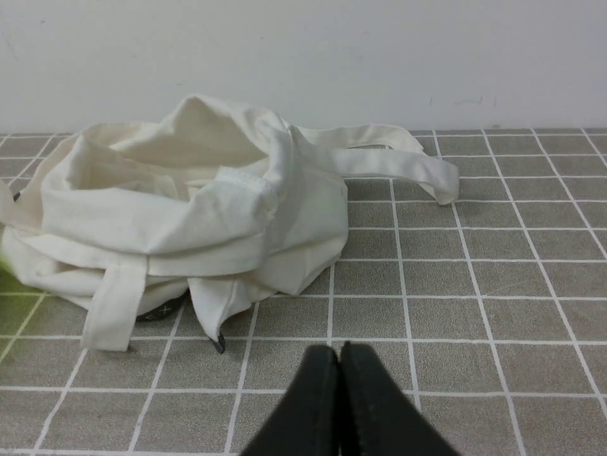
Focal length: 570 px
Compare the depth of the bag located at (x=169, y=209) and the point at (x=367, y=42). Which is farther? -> point at (x=367, y=42)
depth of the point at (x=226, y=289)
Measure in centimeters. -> 33.5
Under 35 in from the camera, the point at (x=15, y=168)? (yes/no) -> Yes.
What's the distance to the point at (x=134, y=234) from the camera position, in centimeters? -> 30.6
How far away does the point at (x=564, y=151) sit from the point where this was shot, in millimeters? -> 564
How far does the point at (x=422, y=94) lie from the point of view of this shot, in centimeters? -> 58.5
